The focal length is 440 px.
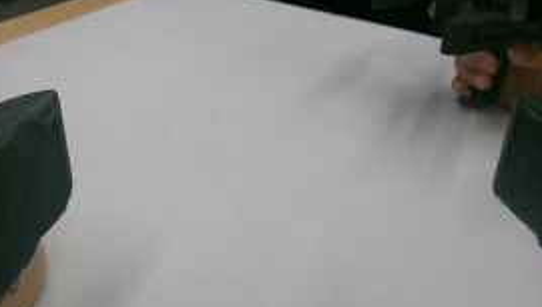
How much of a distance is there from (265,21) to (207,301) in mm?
399

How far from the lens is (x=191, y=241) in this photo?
249mm

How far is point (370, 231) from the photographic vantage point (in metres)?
0.269

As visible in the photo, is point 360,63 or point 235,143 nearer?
point 235,143

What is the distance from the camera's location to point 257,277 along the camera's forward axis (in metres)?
0.235

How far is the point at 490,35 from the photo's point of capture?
0.281 m

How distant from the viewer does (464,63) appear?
36.5 centimetres

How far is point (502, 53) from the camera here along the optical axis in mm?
353

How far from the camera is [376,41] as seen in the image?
515mm

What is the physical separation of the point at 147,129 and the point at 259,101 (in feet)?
0.337

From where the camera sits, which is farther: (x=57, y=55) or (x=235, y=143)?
(x=57, y=55)

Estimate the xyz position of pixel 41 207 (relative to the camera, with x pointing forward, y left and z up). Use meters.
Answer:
(0.071, 0.038, -0.009)

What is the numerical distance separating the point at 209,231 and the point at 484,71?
0.844 feet

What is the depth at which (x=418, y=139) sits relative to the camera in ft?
1.167

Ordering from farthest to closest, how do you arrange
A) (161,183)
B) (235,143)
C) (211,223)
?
(235,143)
(161,183)
(211,223)

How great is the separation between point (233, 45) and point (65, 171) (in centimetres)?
41.5

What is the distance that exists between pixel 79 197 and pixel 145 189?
4.0 centimetres

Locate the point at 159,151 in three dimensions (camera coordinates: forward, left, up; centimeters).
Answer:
(31.1, 8.0, 0.2)

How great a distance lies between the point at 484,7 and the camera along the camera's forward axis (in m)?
0.338

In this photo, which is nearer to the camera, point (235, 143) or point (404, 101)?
point (235, 143)

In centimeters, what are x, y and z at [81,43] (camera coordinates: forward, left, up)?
(44.3, 20.0, 11.6)

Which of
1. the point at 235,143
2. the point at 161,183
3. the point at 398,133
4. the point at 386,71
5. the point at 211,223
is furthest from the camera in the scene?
the point at 386,71

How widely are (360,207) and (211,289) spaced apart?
0.365 ft
